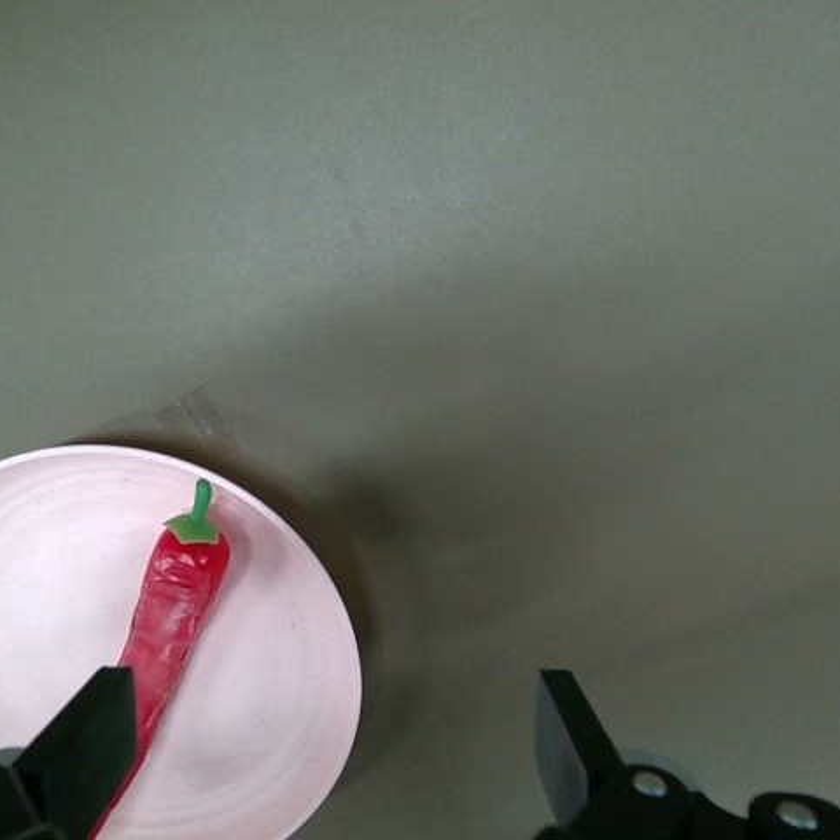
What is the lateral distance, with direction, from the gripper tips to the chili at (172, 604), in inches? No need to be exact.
3 in to the left

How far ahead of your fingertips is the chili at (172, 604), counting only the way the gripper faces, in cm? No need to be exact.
roughly 10 cm

